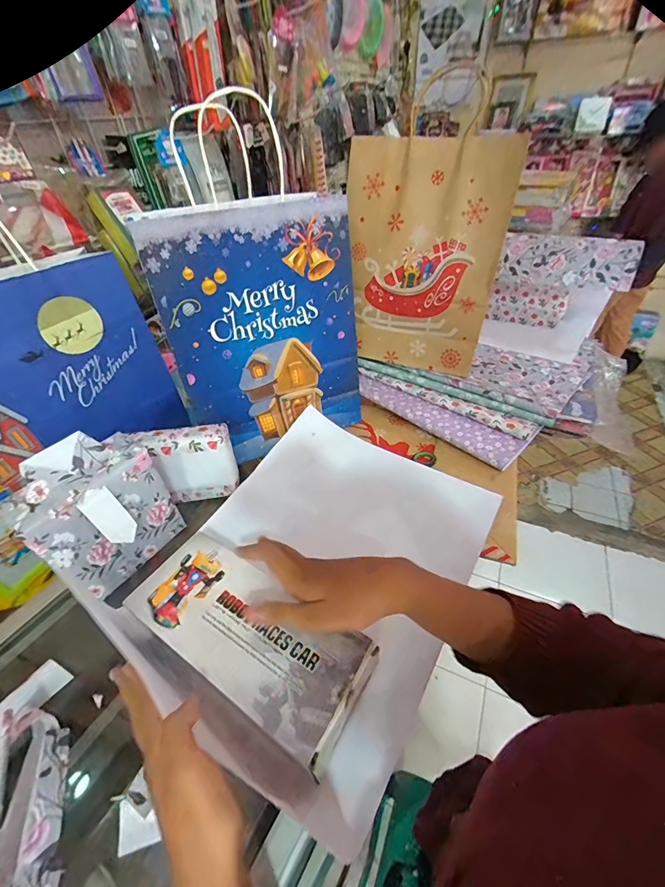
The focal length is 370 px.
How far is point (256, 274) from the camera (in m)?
0.47
